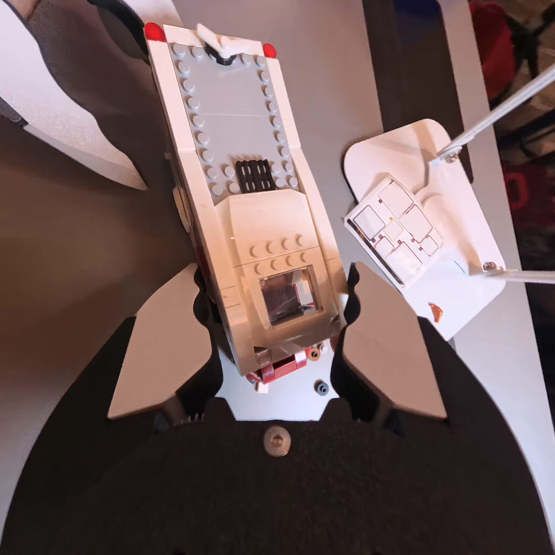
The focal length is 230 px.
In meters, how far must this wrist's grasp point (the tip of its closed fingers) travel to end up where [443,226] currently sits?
0.216

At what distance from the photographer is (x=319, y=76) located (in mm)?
234

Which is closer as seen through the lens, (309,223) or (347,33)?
(309,223)

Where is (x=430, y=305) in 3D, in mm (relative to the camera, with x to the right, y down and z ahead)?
(161, 29, 245)

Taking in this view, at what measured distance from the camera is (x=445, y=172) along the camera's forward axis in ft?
0.882

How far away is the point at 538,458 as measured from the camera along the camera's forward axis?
0.282 metres

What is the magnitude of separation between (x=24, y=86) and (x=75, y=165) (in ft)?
0.228

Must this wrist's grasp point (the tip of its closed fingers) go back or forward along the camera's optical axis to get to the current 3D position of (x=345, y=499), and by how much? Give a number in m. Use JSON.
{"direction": "back", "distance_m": 0.102}

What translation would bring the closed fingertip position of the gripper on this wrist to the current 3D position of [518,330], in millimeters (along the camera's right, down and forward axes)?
(305, 76, 151)

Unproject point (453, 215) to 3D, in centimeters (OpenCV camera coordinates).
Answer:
(19.6, -6.9, 26.0)

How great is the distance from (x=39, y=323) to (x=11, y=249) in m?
0.049

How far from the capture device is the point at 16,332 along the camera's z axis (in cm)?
13.9

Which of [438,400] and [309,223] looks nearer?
[438,400]

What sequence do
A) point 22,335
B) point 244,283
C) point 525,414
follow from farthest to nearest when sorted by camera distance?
point 525,414 → point 22,335 → point 244,283

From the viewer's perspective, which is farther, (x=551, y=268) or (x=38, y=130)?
(x=551, y=268)

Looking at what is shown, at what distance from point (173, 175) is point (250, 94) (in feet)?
0.283

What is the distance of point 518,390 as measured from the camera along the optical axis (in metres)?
0.284

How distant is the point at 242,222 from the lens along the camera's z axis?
0.343 ft

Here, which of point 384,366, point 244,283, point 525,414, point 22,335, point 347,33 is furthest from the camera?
point 525,414

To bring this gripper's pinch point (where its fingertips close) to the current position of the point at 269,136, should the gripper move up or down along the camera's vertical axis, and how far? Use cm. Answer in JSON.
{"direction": "up", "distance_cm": 6.4}

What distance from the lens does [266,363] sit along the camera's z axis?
107 millimetres

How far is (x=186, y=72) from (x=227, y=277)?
0.310 ft

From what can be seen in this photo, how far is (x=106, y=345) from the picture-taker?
0.249ft

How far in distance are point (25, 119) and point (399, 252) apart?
0.272m

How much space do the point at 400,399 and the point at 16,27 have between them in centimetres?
18.7

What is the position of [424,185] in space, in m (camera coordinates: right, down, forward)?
(0.165, -0.104, 0.262)

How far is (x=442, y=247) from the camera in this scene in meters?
0.245
